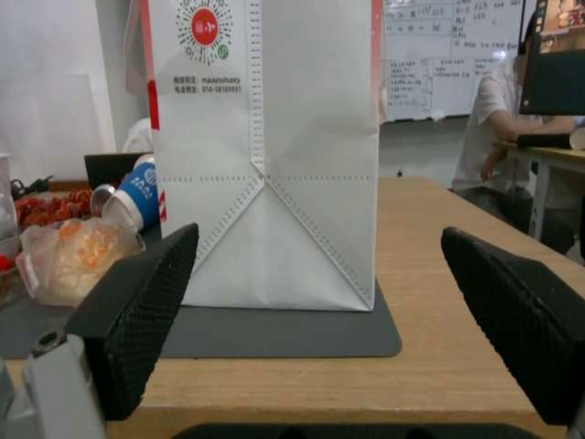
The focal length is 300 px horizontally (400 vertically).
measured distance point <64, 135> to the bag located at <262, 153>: 80 centimeters.
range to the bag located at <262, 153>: 25 centimeters.
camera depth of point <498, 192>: 157 centimeters.
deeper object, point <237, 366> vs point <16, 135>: Point <16, 135>.
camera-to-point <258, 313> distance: 27 centimeters.
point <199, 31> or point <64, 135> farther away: Point <64, 135>.
